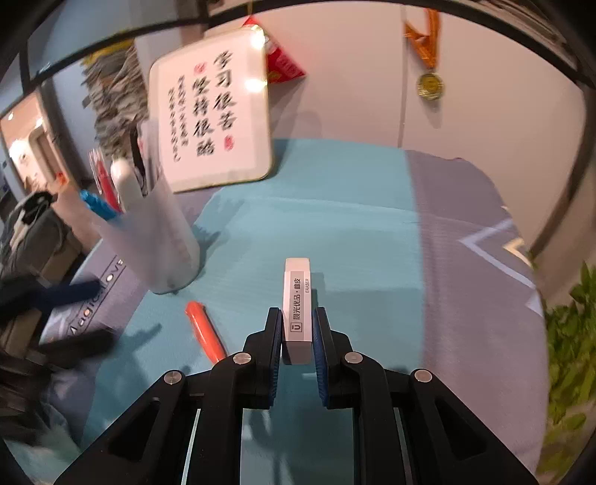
Question: Say whether the red ornament located at x=283, y=67 is located less than 800 mm from the camera that shot this. (yes/no)
Answer: yes

Question: Does the gap between the lens and the gold-rimmed calligraphy board located at x=212, y=116 exceed 100 mm? (yes/no)
Answer: yes

Question: Which one is more distant from the lens: pixel x=183, y=189 or the bench located at x=335, y=224?
Answer: Pixel x=183, y=189 is farther.

